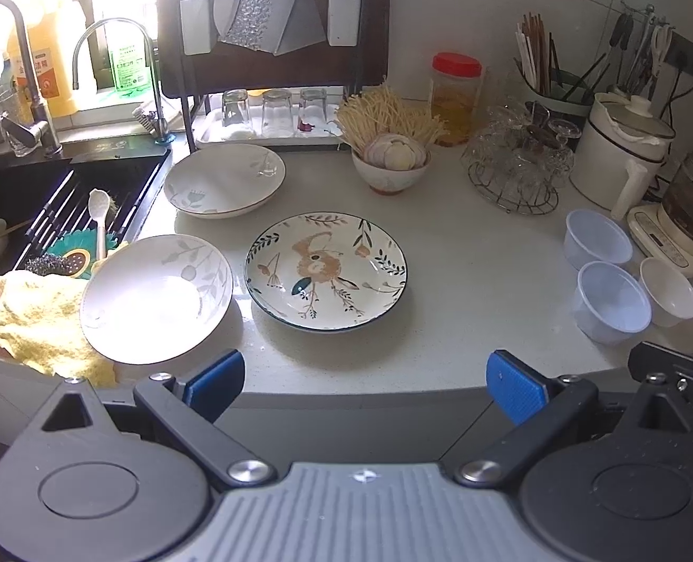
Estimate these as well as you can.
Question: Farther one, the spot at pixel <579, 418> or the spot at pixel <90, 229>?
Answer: The spot at pixel <90, 229>.

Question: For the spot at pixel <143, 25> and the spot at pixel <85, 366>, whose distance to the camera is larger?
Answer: The spot at pixel <143, 25>.

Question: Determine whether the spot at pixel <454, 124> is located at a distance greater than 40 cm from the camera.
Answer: Yes.

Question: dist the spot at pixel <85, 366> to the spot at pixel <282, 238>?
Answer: 28.8 cm.

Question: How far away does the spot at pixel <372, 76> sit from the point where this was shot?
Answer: 63.6 cm.

